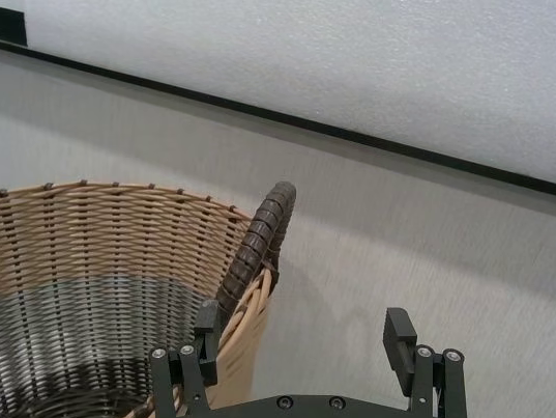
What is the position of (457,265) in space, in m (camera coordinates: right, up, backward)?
(0.212, -0.066, -0.483)

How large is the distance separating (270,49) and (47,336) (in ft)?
1.438

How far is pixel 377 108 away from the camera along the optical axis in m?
0.435

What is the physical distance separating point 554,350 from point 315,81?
414 millimetres

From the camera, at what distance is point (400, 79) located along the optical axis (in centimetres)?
41.6

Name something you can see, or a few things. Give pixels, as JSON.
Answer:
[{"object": "handle", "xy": [254, 249]}]

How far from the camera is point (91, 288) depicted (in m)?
0.509

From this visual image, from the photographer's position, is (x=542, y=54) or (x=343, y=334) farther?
(x=343, y=334)

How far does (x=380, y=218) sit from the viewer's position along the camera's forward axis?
50.0cm

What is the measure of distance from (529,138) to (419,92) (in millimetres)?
112

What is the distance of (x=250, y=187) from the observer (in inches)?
21.95

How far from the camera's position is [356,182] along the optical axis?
1.627 ft

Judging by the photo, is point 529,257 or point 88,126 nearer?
point 529,257

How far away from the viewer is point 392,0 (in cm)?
39.3

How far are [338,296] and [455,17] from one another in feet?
1.181

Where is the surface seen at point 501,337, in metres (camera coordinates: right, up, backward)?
(0.270, -0.155, -0.491)

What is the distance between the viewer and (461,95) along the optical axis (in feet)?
1.310

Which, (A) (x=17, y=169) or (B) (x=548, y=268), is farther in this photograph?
(A) (x=17, y=169)
